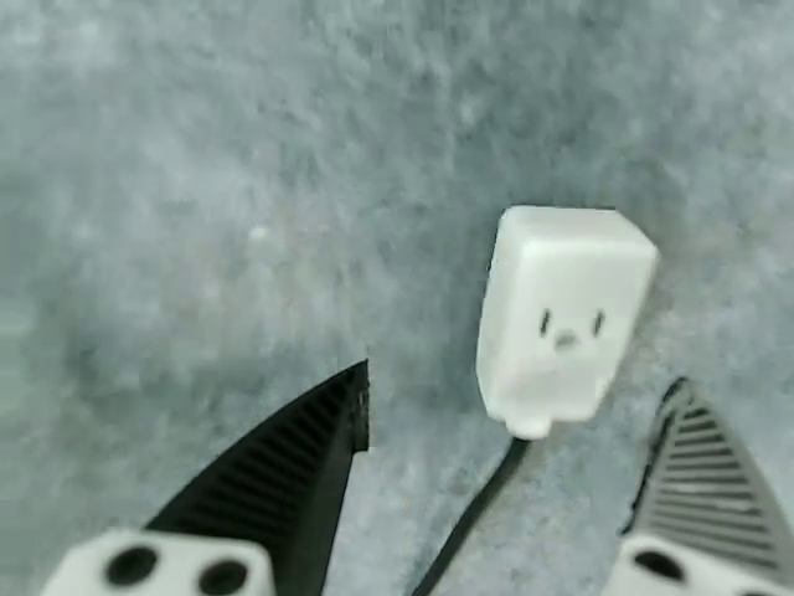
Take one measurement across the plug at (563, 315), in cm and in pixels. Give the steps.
True span ~ 5.8 cm
Edges: (538, 438), (585, 209)
Apparent span = sqrt((585 - 538)**2 + (438 - 209)**2) = 234 px
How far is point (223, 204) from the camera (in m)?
0.129
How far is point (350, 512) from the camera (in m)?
0.187
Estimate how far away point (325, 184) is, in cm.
12.8
